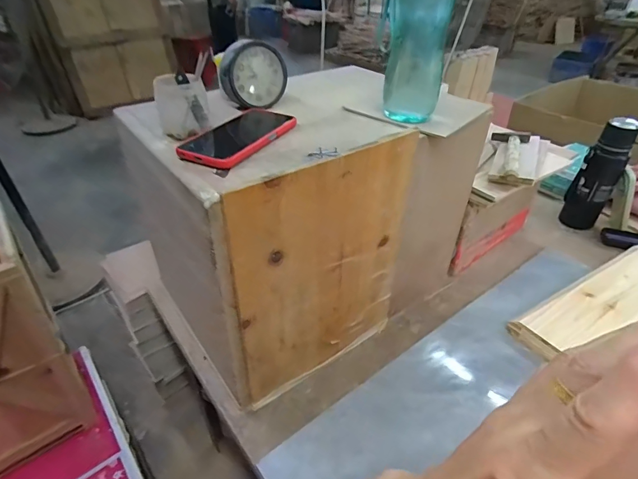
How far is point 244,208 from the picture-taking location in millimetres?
386

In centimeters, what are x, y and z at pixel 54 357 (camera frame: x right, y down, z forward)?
(-46.6, 20.8, 67.6)

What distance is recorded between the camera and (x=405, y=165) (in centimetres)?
52.1

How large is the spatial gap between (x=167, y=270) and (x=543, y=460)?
71.3 cm

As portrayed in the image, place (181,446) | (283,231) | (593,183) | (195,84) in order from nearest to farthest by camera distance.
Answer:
(283,231) < (195,84) < (593,183) < (181,446)

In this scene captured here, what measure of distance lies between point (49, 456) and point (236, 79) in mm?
800

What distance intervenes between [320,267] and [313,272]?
0.039 ft

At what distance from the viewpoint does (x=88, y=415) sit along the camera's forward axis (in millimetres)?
786

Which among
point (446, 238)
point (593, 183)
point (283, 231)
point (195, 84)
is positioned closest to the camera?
point (283, 231)

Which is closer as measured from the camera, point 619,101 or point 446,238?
point 446,238

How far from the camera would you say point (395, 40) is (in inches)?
19.33

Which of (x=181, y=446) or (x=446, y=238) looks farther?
(x=181, y=446)

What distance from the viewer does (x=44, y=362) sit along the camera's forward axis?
665 mm

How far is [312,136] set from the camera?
1.679 ft

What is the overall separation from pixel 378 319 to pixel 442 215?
0.215 meters

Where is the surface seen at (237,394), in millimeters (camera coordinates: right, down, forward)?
(-122, 231, 573)

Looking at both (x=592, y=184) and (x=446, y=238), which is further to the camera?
(x=592, y=184)

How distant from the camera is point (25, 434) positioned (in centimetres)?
71.3

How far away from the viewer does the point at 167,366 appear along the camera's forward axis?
1.023 meters

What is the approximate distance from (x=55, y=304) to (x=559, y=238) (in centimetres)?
177.3

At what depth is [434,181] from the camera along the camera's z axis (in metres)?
0.592

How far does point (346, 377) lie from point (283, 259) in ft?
0.959

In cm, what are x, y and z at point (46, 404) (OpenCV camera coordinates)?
(-50.8, 30.7, 71.7)
